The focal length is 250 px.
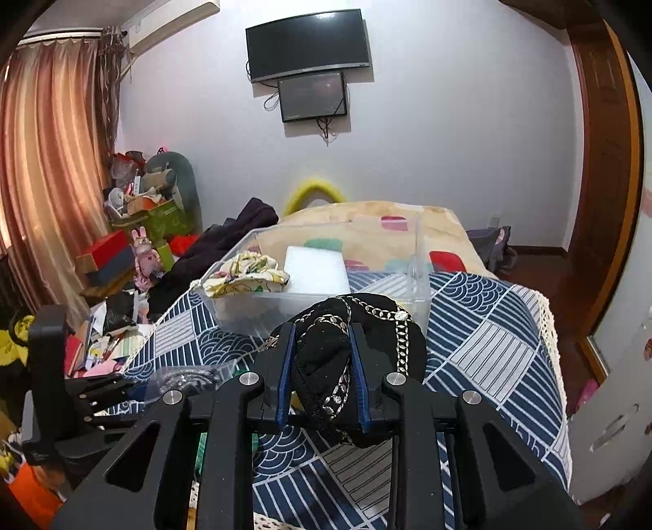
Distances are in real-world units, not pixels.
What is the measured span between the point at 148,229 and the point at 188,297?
4.429ft

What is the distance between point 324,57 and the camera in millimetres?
1055

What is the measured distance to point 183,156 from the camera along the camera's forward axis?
58.38 inches

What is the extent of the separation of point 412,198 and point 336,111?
0.724 meters

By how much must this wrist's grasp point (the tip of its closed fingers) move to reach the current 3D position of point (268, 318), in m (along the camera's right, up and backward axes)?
(-0.054, -0.013, -0.129)

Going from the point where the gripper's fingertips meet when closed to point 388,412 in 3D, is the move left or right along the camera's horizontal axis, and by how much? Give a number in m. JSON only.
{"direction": "right", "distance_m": 0.020}

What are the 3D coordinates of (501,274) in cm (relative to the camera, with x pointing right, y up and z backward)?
(121.0, -2.1, -135.3)

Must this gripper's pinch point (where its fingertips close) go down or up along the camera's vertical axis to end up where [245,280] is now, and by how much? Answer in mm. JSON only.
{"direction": "up", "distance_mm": 27}

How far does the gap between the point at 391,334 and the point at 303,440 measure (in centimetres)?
13.4

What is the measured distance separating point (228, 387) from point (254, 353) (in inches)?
8.47

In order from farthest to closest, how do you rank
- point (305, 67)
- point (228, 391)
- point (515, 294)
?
1. point (305, 67)
2. point (515, 294)
3. point (228, 391)

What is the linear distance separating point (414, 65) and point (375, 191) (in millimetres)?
889

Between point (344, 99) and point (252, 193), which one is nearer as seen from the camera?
point (344, 99)

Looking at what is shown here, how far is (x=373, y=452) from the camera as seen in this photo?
0.159 metres

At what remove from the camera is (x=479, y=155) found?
1.260 meters

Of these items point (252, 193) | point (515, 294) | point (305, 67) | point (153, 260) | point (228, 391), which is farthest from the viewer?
point (252, 193)

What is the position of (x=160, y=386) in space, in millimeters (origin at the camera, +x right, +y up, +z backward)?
(-145, -105, -179)

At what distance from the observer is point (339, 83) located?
1138mm

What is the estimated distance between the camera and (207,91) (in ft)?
4.164

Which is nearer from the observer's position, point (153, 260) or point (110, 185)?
point (153, 260)

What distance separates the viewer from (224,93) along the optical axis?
128.0 centimetres

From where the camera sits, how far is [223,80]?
48.23 inches

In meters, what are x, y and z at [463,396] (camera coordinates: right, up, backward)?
(0.046, -0.040, -0.063)

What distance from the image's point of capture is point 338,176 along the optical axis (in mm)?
1510

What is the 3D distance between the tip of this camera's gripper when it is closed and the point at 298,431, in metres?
0.119

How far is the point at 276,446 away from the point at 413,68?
1.721 m
